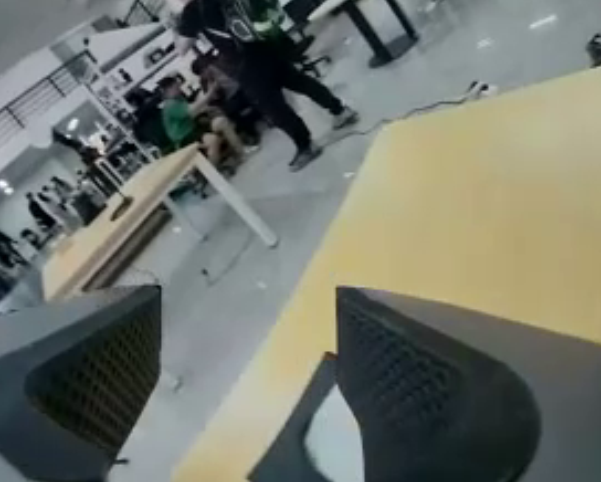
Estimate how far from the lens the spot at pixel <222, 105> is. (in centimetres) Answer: ~332.8 cm
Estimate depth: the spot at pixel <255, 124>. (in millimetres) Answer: ~3658 mm
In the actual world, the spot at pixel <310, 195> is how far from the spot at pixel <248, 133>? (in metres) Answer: ~1.880 m
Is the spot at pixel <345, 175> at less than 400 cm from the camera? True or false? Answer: true
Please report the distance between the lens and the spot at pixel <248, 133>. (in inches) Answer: ~142.8 in
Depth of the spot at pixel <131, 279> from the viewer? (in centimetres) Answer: ~299.6 cm
